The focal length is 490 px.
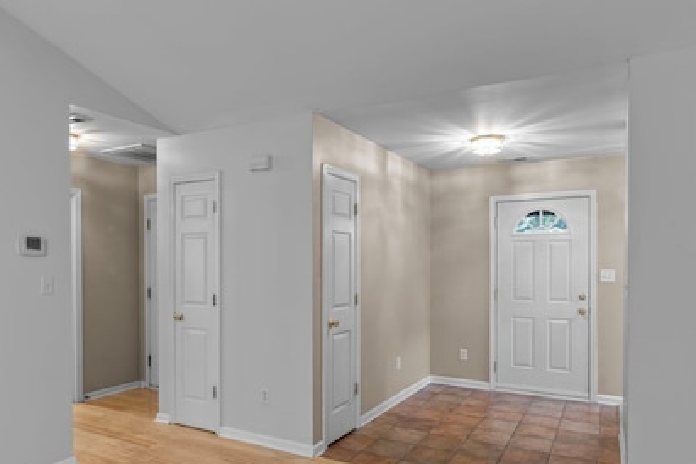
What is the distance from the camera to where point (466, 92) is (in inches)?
129

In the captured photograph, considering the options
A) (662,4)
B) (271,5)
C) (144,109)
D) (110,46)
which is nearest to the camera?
(662,4)

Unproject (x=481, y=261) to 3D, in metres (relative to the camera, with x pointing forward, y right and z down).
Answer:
(5.58, 1.54, 0.36)

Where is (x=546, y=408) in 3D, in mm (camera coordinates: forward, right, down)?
(4710, 1973, 1771)

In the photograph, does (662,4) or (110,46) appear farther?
(110,46)

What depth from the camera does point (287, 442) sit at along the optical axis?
356 centimetres

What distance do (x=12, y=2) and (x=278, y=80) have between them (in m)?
1.66

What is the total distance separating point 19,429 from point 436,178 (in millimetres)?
4660

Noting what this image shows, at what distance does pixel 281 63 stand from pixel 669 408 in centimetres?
303

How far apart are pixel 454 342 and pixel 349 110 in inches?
128

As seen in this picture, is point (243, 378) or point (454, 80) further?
point (243, 378)

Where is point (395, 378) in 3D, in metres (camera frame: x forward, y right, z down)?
(4.89, 0.49, 1.52)

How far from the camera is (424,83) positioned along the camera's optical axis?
10.5 feet

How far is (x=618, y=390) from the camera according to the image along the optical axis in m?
4.86

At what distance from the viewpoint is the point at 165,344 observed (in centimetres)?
423

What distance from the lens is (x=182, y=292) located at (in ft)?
13.7

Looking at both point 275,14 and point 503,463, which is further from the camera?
point 503,463

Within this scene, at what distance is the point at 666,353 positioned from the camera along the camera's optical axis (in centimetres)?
255

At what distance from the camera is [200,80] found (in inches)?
139

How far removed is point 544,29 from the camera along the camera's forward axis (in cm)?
264

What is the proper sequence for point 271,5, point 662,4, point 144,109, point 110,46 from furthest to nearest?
point 144,109, point 110,46, point 271,5, point 662,4

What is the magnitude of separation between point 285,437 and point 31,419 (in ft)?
5.58

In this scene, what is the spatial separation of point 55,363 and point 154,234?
244 cm
